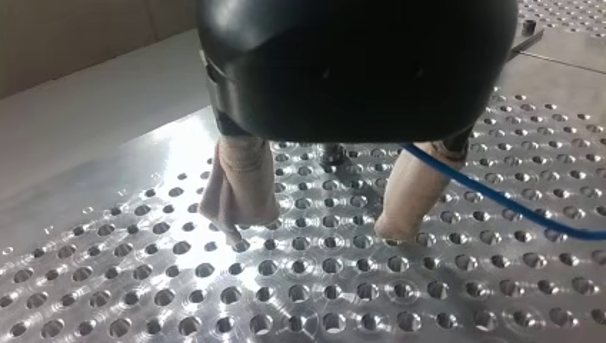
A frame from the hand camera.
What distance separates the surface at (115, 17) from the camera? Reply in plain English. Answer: Looks like 2.249 metres.
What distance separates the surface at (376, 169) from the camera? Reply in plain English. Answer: Looks like 0.243 metres.
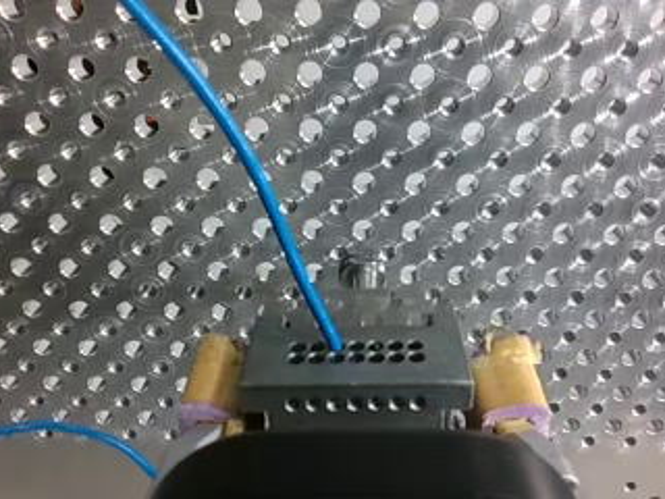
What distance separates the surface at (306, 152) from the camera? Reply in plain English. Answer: Looks like 0.237 metres.
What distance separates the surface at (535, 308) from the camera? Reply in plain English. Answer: Looks like 0.264 metres.
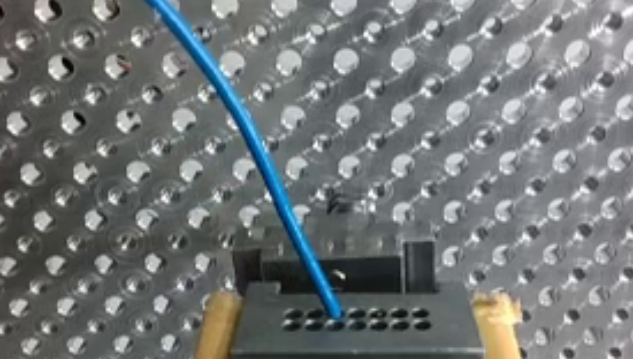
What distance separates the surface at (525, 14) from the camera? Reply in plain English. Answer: Looks like 0.235 metres.
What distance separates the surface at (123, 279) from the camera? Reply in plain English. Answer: Looks like 0.287 metres.
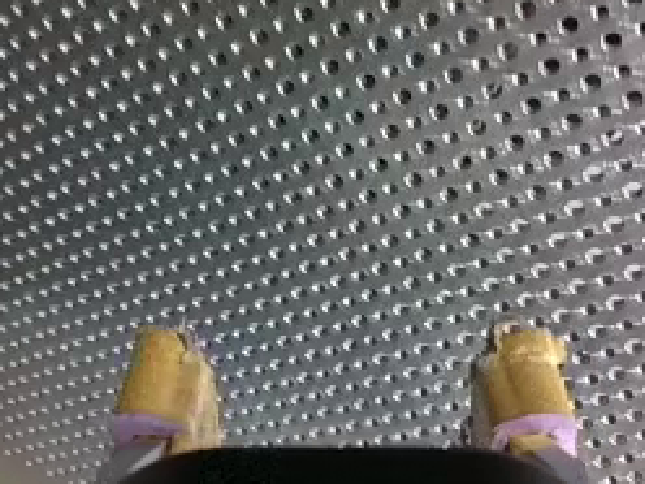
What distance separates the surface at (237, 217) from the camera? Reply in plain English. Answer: Looks like 0.466 metres.
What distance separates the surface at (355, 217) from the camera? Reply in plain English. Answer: Looks like 0.435 metres.
